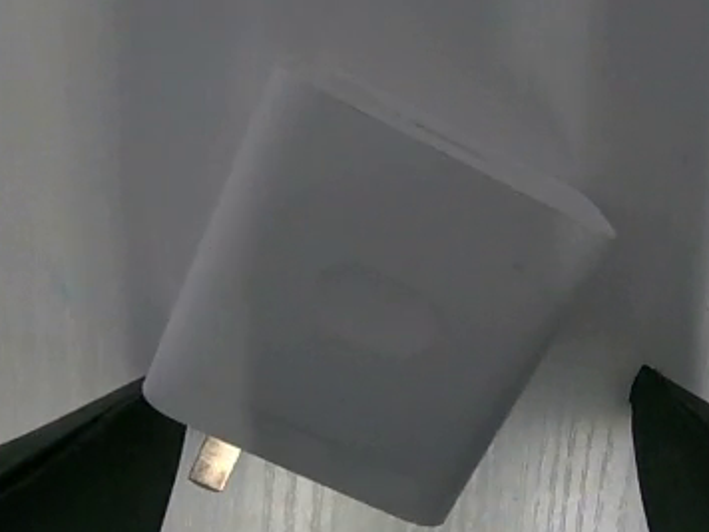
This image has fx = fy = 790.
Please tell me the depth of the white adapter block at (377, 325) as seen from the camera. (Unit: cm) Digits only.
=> 11.6
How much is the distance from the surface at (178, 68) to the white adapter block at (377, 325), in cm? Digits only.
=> 5.8
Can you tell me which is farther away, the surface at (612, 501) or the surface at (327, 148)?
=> surface at (612, 501)
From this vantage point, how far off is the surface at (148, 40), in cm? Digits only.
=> 13.6
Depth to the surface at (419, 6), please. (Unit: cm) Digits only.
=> 12.9
